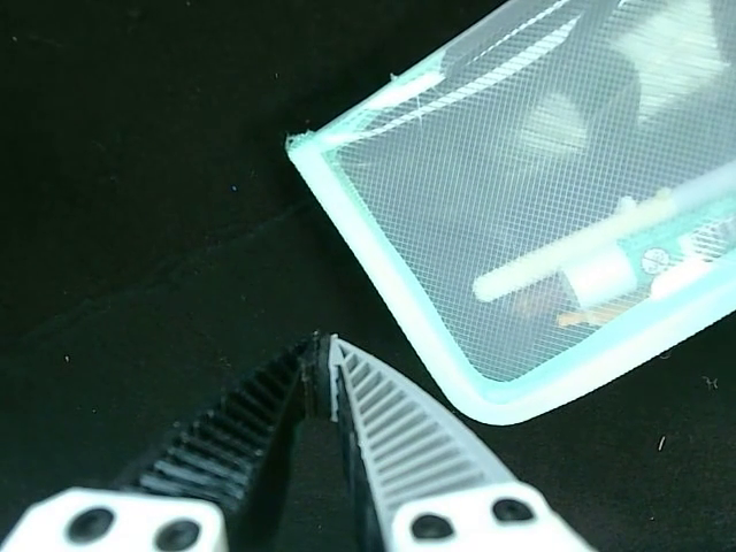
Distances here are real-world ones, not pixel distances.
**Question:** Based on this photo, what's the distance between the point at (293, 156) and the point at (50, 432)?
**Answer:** 164 mm.

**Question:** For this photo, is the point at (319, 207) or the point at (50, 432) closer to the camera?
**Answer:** The point at (319, 207).

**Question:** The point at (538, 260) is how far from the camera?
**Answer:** 192 mm.

